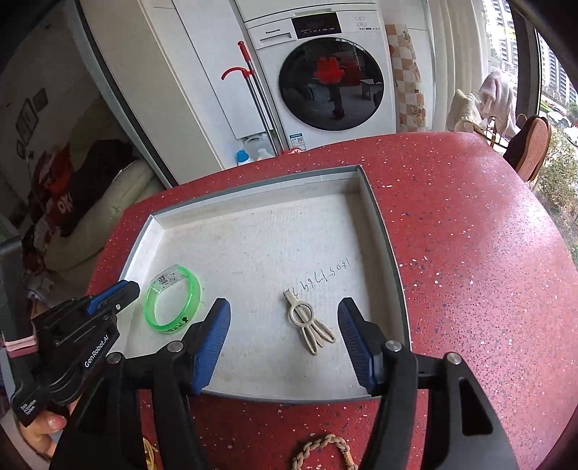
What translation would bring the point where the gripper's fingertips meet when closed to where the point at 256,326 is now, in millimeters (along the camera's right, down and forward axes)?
(-23, 30, 48)

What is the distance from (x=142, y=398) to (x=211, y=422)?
0.090 metres

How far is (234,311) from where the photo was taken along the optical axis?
19.2cm

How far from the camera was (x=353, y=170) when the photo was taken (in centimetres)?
21.9

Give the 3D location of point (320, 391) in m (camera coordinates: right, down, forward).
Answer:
(0.027, 0.102, 0.133)

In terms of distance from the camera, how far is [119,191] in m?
0.729

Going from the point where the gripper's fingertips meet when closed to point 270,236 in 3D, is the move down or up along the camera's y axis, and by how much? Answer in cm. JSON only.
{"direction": "up", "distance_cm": 4.7}

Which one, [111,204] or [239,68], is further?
[111,204]

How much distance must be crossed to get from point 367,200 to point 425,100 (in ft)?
3.934

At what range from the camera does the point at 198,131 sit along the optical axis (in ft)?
2.502

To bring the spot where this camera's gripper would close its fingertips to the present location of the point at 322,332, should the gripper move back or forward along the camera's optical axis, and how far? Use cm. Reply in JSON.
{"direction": "forward", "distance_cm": 2.6}

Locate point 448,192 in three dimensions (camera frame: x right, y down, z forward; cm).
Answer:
(19.5, -6.4, 20.2)

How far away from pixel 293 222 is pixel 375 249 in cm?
9.2

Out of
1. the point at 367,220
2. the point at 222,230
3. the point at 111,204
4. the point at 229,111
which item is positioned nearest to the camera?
the point at 367,220

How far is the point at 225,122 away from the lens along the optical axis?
1.002m

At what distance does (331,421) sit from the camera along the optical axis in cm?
11.9

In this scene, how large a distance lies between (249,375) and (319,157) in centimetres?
29.3

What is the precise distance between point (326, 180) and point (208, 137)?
0.774 metres

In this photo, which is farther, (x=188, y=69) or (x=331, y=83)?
(x=331, y=83)

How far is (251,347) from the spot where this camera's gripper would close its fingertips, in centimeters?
6.4

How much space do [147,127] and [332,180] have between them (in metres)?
0.912

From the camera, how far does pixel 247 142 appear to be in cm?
112.2

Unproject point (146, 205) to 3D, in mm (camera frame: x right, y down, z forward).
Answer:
(-287, -87, 398)

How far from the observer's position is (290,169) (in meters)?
0.309

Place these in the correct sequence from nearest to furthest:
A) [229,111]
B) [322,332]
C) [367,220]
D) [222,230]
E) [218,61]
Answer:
1. [322,332]
2. [367,220]
3. [222,230]
4. [218,61]
5. [229,111]

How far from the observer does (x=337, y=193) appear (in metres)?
0.243

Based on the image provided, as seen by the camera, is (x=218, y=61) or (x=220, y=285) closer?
(x=220, y=285)
